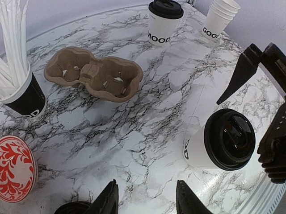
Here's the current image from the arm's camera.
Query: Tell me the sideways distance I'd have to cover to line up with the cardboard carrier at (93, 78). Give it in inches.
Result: My estimate is 4.1 inches left.
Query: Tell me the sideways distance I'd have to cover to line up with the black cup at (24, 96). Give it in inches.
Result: My estimate is 7.9 inches left.
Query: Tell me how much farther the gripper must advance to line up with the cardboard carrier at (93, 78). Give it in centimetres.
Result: Approximately 21.9 centimetres.
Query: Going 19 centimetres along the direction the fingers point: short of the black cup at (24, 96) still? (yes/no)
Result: no
